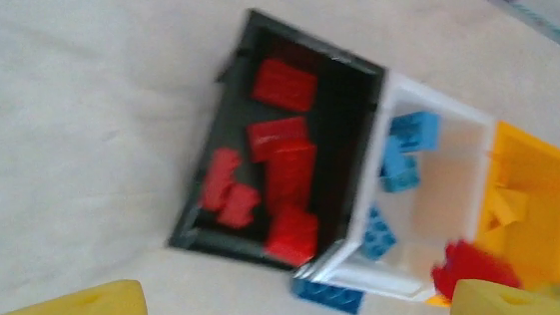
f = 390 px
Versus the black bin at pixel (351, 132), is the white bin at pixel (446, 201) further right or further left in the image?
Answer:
right
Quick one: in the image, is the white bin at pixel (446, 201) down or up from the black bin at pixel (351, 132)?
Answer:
down
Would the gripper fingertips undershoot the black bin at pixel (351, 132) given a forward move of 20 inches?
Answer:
No
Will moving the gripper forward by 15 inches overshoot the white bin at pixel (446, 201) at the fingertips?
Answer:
Yes
